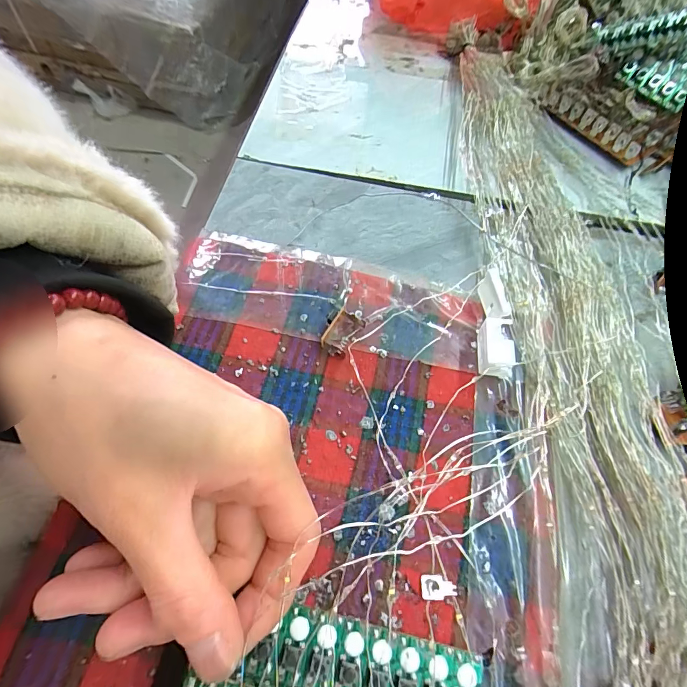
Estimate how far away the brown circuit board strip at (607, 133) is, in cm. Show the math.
Opposite edges: (553, 92), (648, 155)
Physical size ≈ 7.7 cm
Size in the image = √((648 − 553)² + (155 − 92)²) = 114 px
Focal length ≈ 390 px
Depth = focal length × physical size ÷ size in the image = 390 × 7.7 ÷ 114 = 26.3 cm
